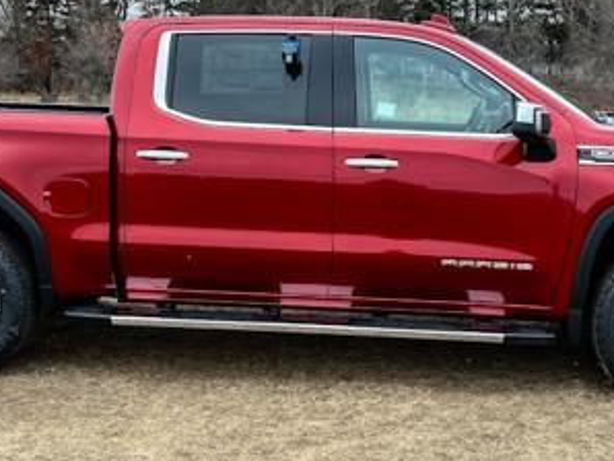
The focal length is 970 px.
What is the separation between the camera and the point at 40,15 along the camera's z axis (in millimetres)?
52067

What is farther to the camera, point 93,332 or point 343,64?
point 93,332

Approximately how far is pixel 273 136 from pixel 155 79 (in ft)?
2.33

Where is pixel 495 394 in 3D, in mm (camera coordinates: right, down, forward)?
(979, 851, 5024)

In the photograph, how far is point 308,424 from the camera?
4.51 meters

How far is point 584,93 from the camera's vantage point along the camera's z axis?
32930 mm

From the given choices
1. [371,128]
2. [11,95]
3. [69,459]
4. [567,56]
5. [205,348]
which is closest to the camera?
[69,459]

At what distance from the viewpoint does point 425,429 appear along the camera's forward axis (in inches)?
176

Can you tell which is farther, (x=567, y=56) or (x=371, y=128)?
(x=567, y=56)

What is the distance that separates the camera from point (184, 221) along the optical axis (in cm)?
497

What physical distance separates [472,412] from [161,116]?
85.0 inches

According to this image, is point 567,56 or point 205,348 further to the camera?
point 567,56

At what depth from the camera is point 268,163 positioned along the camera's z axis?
4.88 meters

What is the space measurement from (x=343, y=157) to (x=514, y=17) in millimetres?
40183

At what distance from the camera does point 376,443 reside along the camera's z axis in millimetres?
4294

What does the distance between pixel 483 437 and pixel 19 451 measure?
2.05 metres

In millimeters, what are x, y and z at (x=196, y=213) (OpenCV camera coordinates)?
(-561, -89, 4947)

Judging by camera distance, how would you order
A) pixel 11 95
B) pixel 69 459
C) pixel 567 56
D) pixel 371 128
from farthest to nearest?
pixel 11 95 → pixel 567 56 → pixel 371 128 → pixel 69 459

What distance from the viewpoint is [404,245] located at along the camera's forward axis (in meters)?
4.87

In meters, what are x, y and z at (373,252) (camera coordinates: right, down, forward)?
(0.34, 0.11, 4.88)

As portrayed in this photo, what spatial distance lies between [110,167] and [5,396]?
1263mm

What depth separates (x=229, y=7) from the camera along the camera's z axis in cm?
4578

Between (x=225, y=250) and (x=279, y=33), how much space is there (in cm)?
116
